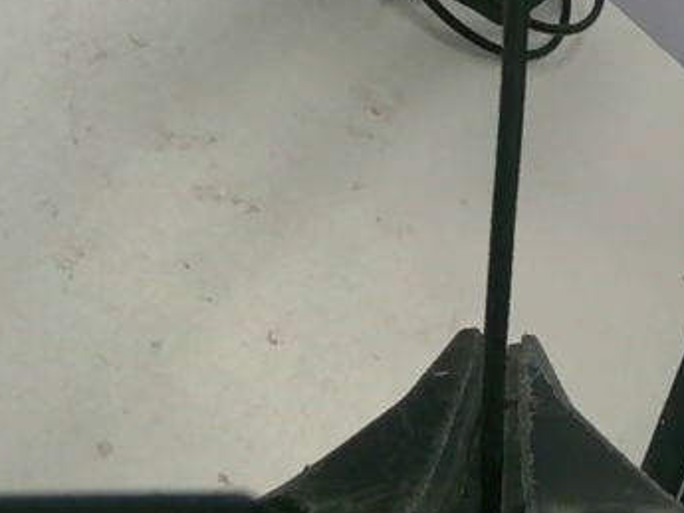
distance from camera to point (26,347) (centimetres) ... 33.1
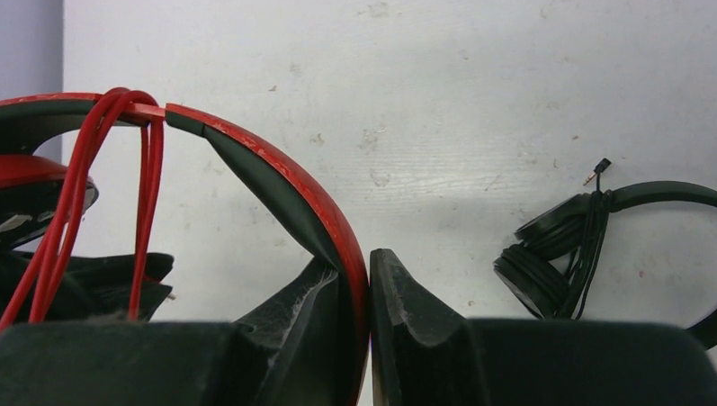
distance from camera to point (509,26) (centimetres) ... 37.9
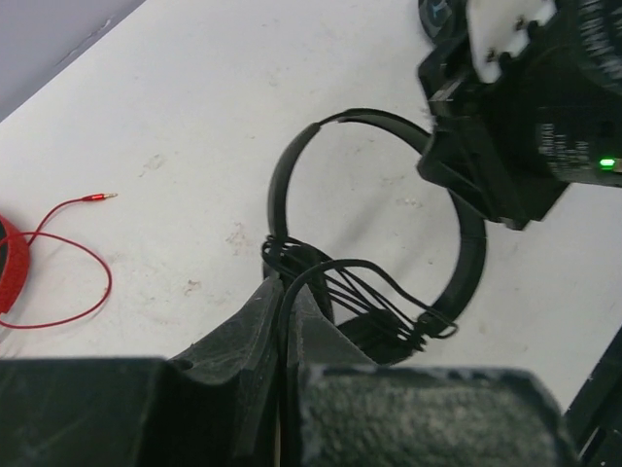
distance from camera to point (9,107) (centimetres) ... 53.0
